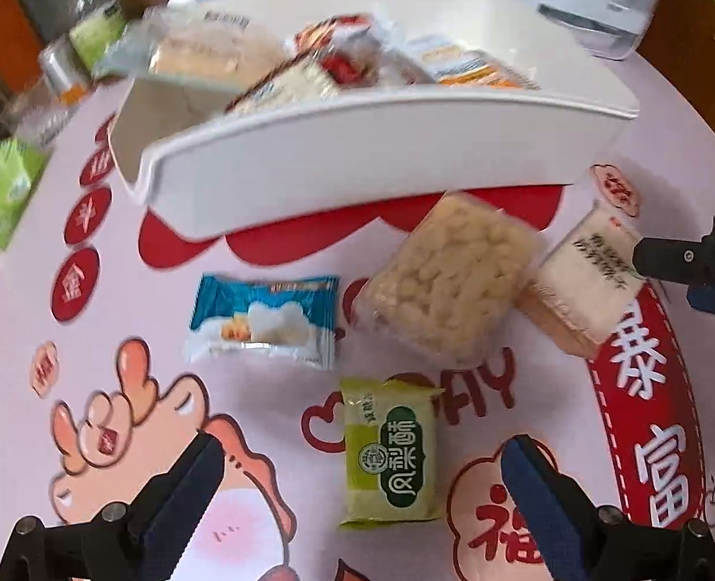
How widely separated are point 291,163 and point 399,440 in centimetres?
14.0

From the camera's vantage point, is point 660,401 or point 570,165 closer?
point 660,401

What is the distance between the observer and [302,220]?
0.712 feet

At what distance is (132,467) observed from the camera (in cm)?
15.4

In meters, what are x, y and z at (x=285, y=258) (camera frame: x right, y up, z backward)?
(-0.042, 0.019, -0.206)

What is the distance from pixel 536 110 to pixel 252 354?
200 millimetres

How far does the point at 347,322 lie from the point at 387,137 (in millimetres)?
97

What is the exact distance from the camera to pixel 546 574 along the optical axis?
12.4 centimetres

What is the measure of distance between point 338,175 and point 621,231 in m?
0.195

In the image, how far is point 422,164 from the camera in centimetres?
19.0

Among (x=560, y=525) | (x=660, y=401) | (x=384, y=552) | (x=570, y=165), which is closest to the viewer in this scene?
(x=560, y=525)

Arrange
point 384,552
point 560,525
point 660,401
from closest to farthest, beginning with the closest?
point 560,525
point 384,552
point 660,401

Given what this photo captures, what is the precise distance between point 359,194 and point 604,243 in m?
0.162

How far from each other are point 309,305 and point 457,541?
0.459 feet

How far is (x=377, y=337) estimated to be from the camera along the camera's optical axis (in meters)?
0.184

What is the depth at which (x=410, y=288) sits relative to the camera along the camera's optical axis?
0.164 meters

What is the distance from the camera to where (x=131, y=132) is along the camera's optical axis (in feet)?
0.526

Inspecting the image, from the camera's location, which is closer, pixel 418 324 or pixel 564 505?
pixel 564 505

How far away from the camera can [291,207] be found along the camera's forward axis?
7.97 inches

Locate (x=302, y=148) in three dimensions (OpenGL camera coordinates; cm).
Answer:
(-2.6, 6.8, -16.0)

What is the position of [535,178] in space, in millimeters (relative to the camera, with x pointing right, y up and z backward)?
(121, 81, -216)

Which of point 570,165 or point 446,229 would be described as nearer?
point 446,229

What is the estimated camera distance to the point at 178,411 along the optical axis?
6.62 inches
